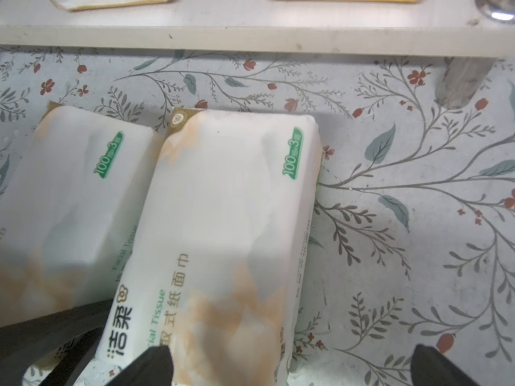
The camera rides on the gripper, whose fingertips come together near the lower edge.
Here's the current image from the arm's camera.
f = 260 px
hand lined up w/ the outer white pack at (207, 294) to within 5 cm?
Yes
What's the distance from my viewpoint to the outer white pack at (207, 294)? [cm]
12.0
